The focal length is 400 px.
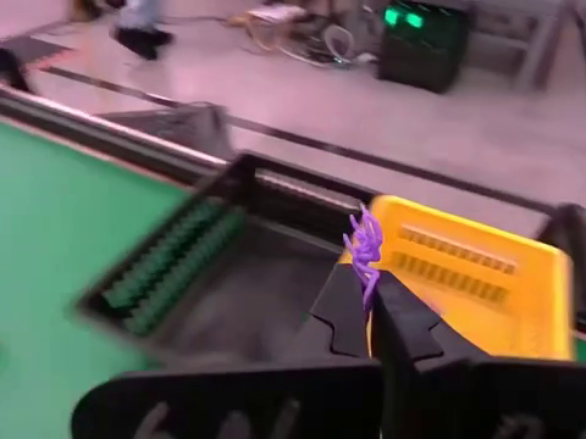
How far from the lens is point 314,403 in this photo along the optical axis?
0.119ft

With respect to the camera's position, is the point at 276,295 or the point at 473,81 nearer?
the point at 276,295

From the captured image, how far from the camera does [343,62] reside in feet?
8.642

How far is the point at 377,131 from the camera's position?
78.56 inches

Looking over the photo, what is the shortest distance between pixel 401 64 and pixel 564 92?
102.7 cm

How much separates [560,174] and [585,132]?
48.7 cm

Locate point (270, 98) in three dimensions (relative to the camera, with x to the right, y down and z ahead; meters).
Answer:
(-0.124, -0.695, 2.287)

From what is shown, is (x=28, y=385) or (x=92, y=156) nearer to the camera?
(x=28, y=385)

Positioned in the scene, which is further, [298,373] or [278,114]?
[278,114]

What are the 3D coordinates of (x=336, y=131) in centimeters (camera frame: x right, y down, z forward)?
(22.3, -44.8, 199.9)

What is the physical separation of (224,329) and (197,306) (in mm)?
25

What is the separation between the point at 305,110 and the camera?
2.163 metres

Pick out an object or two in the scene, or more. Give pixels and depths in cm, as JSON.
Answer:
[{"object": "yellow basket", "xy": [482, 274], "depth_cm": 24.0}, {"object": "black basket", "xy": [227, 261], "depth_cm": 27.9}]

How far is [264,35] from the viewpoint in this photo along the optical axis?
286.1 cm

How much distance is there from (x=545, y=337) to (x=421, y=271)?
84mm

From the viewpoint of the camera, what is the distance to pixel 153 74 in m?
2.534

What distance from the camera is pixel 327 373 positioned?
3.7 cm

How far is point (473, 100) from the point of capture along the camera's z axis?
2229 mm
